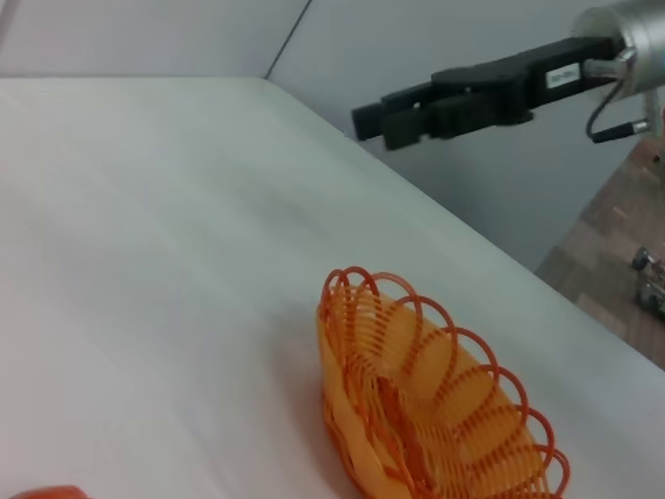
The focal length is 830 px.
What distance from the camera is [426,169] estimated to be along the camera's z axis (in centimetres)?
91.2

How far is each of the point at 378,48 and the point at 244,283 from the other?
17.75 inches

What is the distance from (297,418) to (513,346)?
0.285 metres

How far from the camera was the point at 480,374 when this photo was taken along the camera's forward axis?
47.5cm

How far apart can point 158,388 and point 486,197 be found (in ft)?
1.910

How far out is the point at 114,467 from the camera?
0.339 meters

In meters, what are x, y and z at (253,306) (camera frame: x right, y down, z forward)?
(-0.047, 0.034, 0.499)

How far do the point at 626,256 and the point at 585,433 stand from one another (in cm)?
350.6

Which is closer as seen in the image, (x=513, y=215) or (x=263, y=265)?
(x=263, y=265)

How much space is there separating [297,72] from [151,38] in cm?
26.3

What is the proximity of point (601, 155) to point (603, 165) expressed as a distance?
1.0 centimetres

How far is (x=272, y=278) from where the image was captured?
1.776 ft

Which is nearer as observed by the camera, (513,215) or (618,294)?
(513,215)

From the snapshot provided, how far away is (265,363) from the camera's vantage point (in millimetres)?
457

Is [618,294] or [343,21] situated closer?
[343,21]

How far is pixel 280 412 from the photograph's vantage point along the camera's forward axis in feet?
1.406

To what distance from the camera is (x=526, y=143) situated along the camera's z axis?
0.873 meters

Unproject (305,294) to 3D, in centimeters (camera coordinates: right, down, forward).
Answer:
(-1.8, 3.0, 54.8)

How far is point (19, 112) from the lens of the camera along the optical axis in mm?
539

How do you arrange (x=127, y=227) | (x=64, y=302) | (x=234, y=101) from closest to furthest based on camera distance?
1. (x=64, y=302)
2. (x=127, y=227)
3. (x=234, y=101)

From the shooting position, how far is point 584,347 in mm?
755

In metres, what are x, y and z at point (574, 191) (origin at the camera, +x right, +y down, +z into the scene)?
(0.256, -0.062, 0.876)

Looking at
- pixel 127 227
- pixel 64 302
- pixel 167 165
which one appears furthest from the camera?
pixel 167 165
